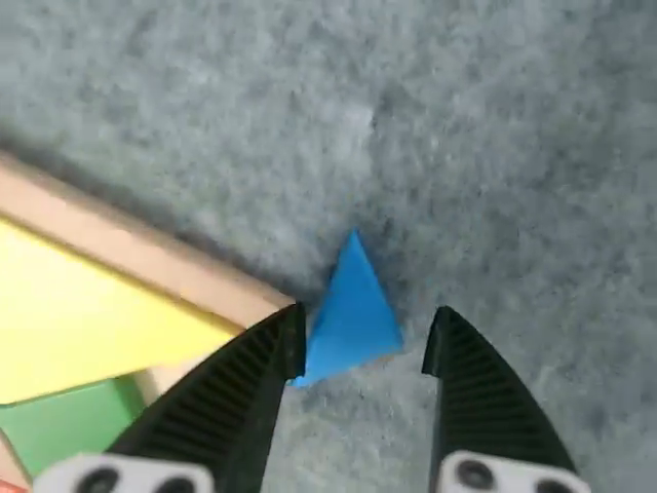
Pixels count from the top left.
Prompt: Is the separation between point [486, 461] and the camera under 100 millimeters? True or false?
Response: True

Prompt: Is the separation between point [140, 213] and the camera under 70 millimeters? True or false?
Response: False

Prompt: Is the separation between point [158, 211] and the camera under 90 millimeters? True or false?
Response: False

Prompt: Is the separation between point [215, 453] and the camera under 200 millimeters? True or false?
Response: True

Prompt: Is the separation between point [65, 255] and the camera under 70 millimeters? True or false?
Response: False

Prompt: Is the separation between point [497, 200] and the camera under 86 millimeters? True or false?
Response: False

